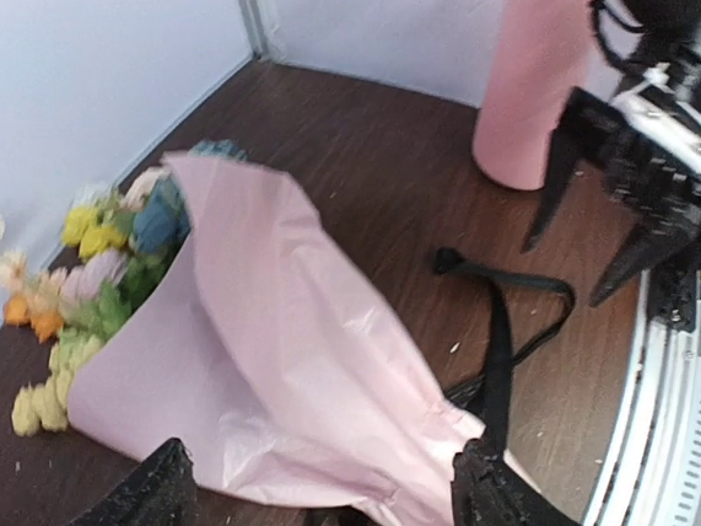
<question>If the gripper was sweeping leftward in the camera view to line up with the vase and stopped now, which describes its error, overshot or stopped short? Return JSON.</question>
<answer>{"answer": "overshot"}</answer>
<question>The vase sits toward which compass direction, west or east, if this photo was taken with the camera level and looking south? Return JSON.</question>
<answer>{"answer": "west"}</answer>
